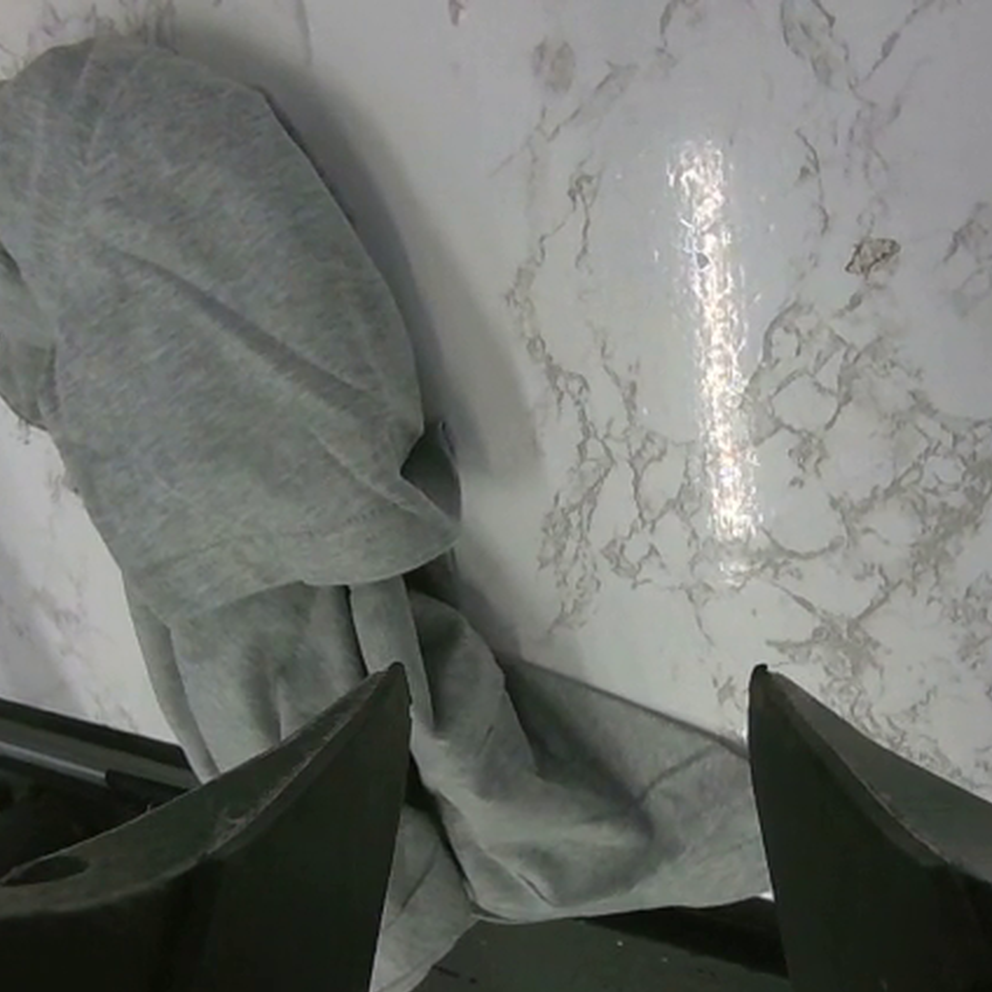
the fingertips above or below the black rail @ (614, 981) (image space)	Above
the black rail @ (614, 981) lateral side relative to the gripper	Right
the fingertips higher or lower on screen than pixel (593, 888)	Higher
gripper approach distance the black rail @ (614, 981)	39 millimeters
